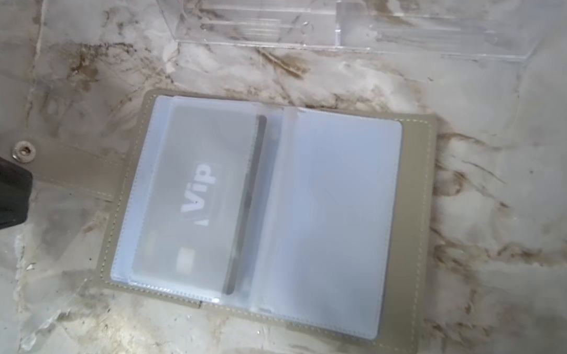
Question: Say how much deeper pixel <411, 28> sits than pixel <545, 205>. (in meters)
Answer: Approximately 0.031 m

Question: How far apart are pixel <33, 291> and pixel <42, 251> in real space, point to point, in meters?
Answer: Approximately 0.020 m

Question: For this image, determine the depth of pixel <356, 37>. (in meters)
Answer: Approximately 0.198 m

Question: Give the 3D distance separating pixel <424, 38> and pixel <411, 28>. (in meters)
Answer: Approximately 0.009 m

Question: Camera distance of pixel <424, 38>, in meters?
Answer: Approximately 0.192 m

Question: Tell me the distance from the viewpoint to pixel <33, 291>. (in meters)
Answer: Approximately 0.188 m

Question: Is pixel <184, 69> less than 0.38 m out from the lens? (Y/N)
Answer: Y

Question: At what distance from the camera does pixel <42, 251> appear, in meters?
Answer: Approximately 0.193 m

